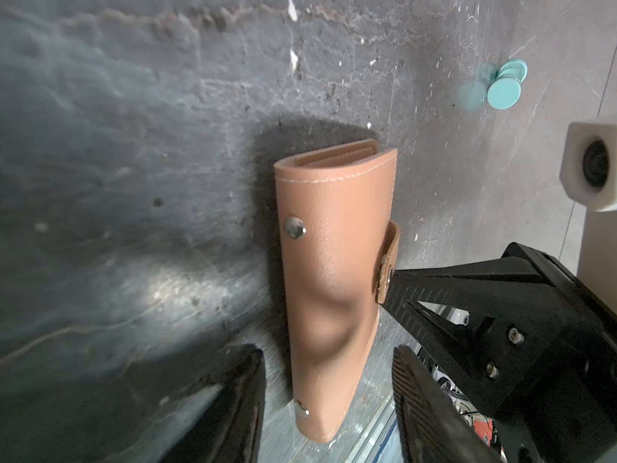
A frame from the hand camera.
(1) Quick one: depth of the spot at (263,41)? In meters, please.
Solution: Depth: 0.072 m.
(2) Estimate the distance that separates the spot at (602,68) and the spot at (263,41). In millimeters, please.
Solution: Around 765 mm, point to point.
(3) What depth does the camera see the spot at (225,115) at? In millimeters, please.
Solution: 69 mm, roughly.
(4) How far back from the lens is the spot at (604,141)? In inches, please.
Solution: The camera is 3.3 in from the spot at (604,141).
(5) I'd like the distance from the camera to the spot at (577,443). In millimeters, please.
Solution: Around 94 mm.
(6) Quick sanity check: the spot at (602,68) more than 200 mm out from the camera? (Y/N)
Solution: Y
